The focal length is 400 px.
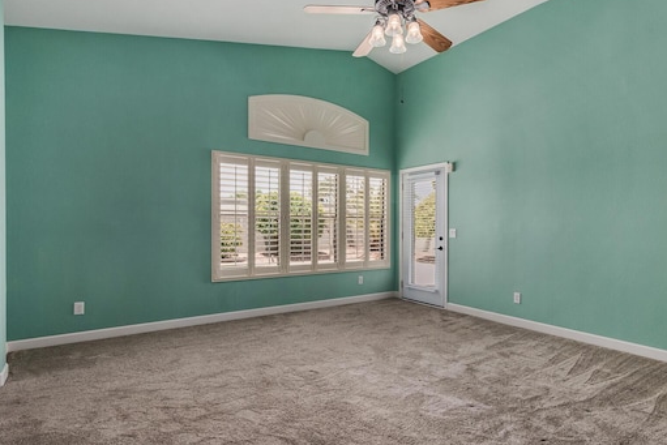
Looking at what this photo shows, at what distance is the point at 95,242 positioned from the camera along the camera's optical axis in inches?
172

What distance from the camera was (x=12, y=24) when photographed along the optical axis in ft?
13.3

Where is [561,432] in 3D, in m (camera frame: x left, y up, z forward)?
(-1.33, -1.22, 2.23)

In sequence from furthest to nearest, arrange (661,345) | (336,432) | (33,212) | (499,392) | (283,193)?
(283,193) > (33,212) > (661,345) > (499,392) > (336,432)

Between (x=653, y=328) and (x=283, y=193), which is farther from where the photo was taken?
(x=283, y=193)

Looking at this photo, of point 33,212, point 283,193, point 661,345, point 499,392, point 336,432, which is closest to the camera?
point 336,432

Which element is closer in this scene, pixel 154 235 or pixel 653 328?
pixel 653 328

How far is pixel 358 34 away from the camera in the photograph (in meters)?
5.16

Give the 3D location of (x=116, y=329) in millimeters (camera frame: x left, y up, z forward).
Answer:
(2265, -1130, 4456)

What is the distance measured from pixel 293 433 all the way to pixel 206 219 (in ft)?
10.3

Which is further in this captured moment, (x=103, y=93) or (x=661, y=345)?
(x=103, y=93)

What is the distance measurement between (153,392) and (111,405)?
0.88 ft

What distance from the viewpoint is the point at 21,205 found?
4.09 meters

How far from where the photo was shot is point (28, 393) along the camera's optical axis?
10.0ft

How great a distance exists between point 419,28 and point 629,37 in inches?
83.4

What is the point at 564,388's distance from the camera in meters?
2.84

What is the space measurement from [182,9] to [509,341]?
461 cm

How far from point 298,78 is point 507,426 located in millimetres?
4739

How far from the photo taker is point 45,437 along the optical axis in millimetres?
2399

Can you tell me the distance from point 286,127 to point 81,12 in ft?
7.75

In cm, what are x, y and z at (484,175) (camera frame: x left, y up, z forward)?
(-193, 60, 499)

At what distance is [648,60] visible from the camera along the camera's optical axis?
341 cm

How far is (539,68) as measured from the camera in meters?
4.35
